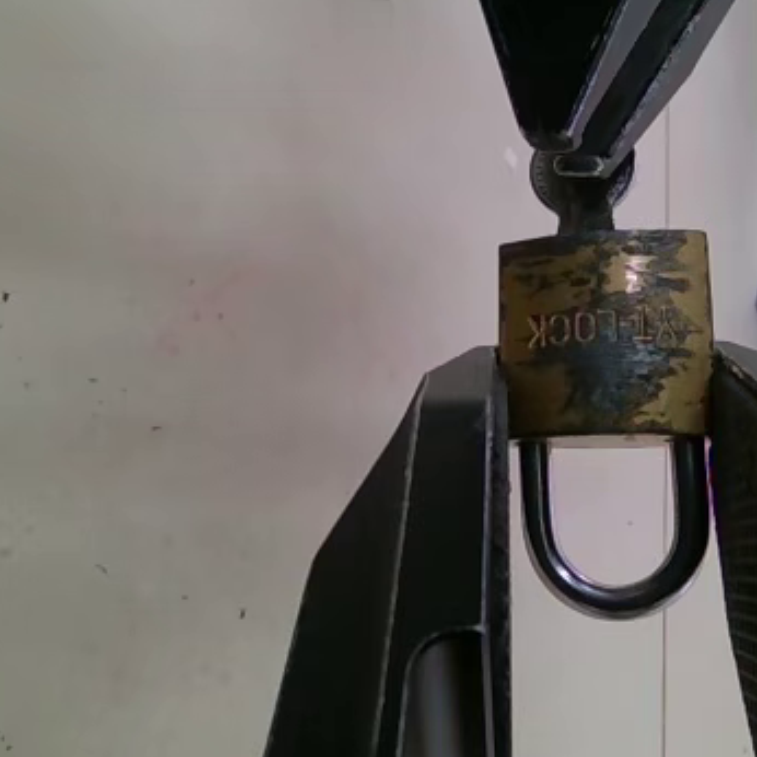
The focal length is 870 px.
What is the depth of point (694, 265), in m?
0.097
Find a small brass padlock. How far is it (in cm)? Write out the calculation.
Position in the image: (602, 309)
Edge pixels: (606, 230), (606, 615)
Apparent span = 615 - 230 = 385 px
Real span ≈ 4.3 cm
Distance from the camera = focal length * real span / apparent span = 870 * 4.3 / 385 = 9.7 cm
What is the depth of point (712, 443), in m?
0.095
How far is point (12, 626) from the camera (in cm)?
13.2
